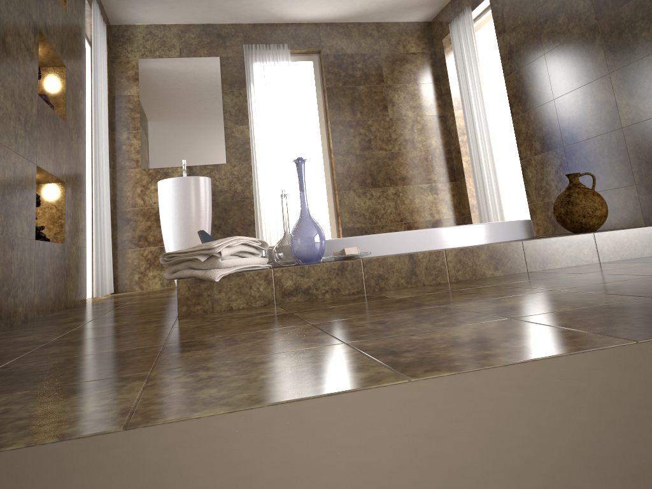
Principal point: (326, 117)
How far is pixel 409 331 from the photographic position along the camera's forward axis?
1.05 metres

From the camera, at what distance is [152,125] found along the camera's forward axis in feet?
16.9

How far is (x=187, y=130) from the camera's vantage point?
205 inches

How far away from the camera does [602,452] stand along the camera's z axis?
411mm

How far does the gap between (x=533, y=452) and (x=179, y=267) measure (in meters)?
1.71

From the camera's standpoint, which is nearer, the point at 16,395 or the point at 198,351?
the point at 16,395

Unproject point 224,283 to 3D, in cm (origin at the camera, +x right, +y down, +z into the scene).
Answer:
(-36, 58, 193)

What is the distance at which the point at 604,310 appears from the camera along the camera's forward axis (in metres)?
1.05

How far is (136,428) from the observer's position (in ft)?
1.99

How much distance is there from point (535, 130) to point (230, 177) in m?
2.74

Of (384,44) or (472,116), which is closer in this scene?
(472,116)

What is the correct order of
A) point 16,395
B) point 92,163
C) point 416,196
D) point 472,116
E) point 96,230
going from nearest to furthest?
point 16,395 → point 96,230 → point 92,163 → point 472,116 → point 416,196

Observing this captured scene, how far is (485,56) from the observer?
570 cm

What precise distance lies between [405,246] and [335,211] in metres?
3.25

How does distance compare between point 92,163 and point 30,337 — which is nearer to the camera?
point 30,337

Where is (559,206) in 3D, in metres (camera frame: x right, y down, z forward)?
(1.06, 0.40, 2.50)

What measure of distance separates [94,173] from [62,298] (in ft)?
3.67

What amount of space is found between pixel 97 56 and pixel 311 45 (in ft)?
7.27

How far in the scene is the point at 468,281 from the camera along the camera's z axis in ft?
6.67

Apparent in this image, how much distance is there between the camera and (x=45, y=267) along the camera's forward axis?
2725 millimetres

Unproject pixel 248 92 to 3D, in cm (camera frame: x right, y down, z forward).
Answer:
(-77, -25, 541)

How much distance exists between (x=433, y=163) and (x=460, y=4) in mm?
1622

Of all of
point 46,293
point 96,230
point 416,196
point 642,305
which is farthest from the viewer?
point 416,196
